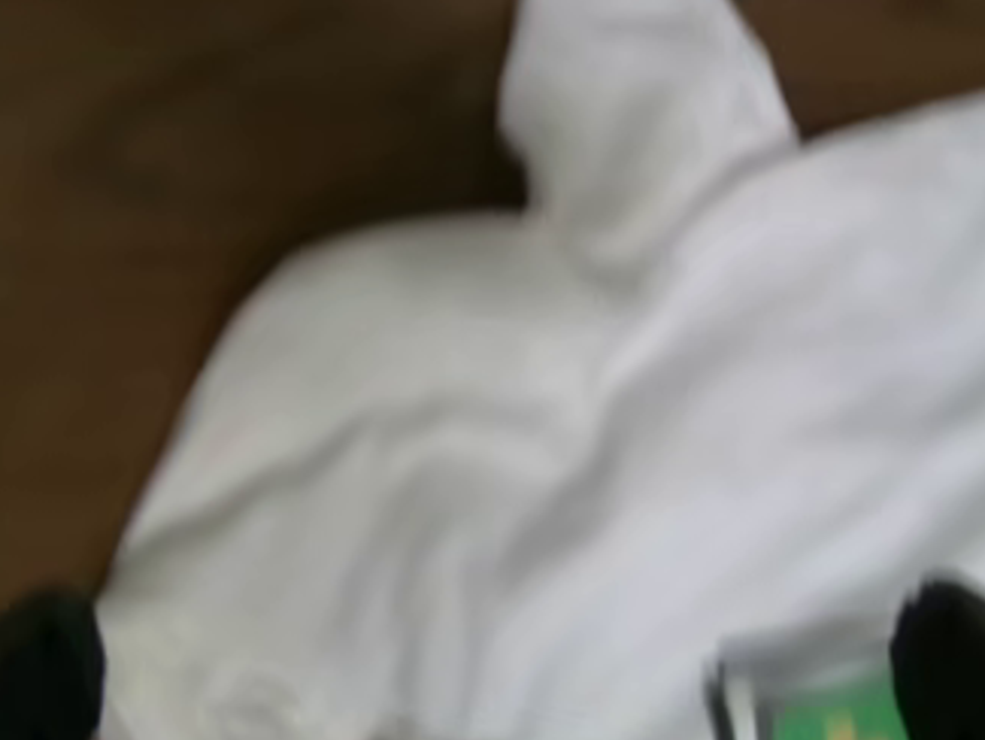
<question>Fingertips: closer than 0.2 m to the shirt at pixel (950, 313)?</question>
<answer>no</answer>
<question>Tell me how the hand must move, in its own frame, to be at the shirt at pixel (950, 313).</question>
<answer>right 0.156 m; down 0.087 m; forward 0.232 m</answer>
